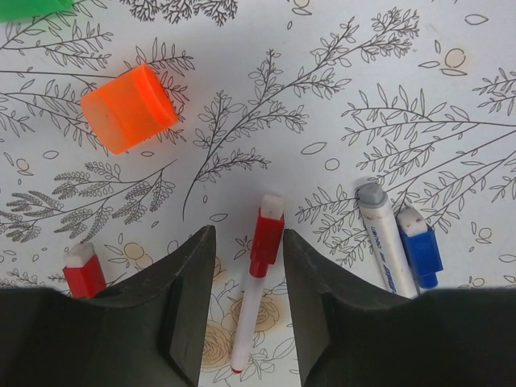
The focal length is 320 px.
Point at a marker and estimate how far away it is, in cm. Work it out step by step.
Position in the image: (373, 199)
Edges: (373, 246), (399, 237)
Apparent span = √((399 - 373)² + (246 - 237)²) = 28 px
Physical span ≈ 1.3 cm
Distance from the camera = focal length · physical span / apparent span = 320 · 1.3 / 28 = 14.9 cm
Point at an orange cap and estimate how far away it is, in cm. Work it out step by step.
Position in the image: (130, 109)
Edges: (92, 129), (163, 90)
Apparent span = √((163 - 92)² + (129 - 90)²) = 81 px
Physical span ≈ 3.2 cm
Distance from the camera = focal length · physical span / apparent span = 320 · 3.2 / 81 = 12.6 cm
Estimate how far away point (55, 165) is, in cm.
15.0
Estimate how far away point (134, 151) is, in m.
0.145
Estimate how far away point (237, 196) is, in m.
0.150
